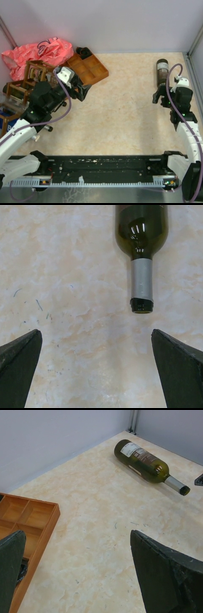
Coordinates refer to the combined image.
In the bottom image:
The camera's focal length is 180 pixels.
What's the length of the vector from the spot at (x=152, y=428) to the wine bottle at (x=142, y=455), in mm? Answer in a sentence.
The distance from the spot at (x=152, y=428) to the wine bottle at (x=142, y=455) is 309 millimeters.
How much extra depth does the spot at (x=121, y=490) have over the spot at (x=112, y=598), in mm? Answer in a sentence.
The depth of the spot at (x=121, y=490) exceeds that of the spot at (x=112, y=598) by 210 millimeters.
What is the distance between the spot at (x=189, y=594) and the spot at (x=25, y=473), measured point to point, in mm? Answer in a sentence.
The real-world distance between the spot at (x=189, y=594) and the spot at (x=25, y=473) is approximately 647 millimeters.
